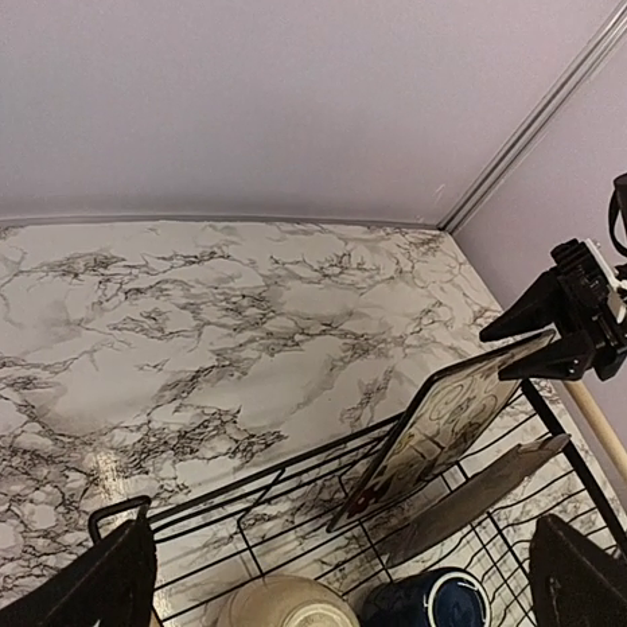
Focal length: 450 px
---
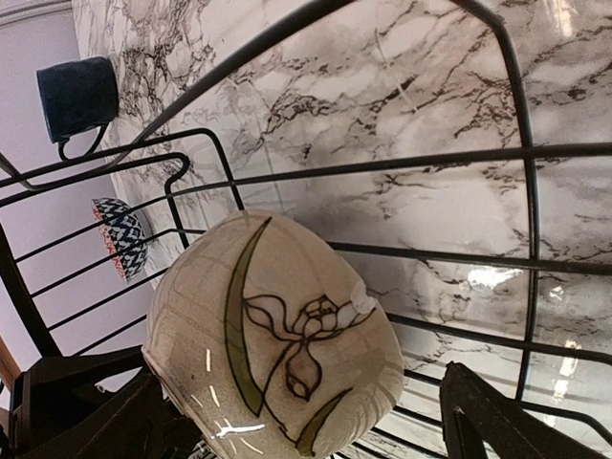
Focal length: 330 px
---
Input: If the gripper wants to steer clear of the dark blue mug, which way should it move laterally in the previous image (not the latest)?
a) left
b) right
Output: a
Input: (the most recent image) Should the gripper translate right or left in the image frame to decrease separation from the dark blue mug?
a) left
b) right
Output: a
